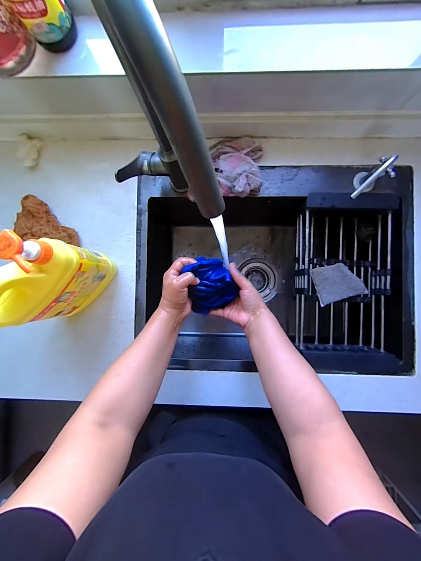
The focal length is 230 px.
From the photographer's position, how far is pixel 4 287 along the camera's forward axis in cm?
29.2

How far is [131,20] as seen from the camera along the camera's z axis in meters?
0.113

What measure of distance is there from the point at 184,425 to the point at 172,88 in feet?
1.471

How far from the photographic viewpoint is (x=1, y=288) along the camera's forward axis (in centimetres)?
28.8

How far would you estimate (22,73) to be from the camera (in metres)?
0.392

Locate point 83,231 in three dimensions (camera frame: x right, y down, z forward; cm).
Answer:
(-27.9, -10.9, 51.8)

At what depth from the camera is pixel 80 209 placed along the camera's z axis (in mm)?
529

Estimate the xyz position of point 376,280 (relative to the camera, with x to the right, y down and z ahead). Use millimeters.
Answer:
(394, 0, 557)

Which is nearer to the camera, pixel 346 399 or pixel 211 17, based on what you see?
pixel 211 17

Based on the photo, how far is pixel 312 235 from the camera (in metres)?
0.589

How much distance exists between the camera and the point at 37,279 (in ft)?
1.039

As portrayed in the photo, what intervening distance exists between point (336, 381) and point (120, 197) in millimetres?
621

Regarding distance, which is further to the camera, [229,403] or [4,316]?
[229,403]

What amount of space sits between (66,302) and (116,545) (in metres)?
0.331

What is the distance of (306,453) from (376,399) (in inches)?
11.45

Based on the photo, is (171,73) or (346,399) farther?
(346,399)

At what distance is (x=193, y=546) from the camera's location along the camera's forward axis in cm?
18.6

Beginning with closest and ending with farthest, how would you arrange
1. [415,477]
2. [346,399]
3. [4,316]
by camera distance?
[4,316] → [346,399] → [415,477]

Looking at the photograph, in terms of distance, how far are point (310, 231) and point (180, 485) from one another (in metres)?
0.559

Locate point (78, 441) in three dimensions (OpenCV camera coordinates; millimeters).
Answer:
(-149, 182, 265)

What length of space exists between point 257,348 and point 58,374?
1.449 feet

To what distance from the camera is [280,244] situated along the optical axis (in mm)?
799

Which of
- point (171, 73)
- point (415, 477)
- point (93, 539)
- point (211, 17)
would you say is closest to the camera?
point (171, 73)
